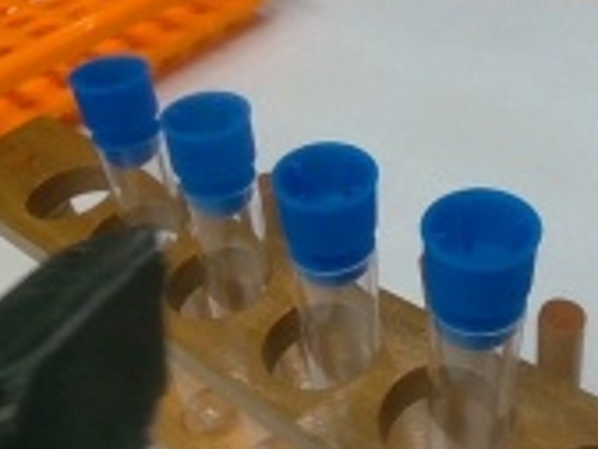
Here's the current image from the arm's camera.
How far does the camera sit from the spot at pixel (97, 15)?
around 0.394 m
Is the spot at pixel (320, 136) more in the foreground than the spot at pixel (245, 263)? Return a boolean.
false
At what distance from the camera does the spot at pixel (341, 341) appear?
around 0.133 m
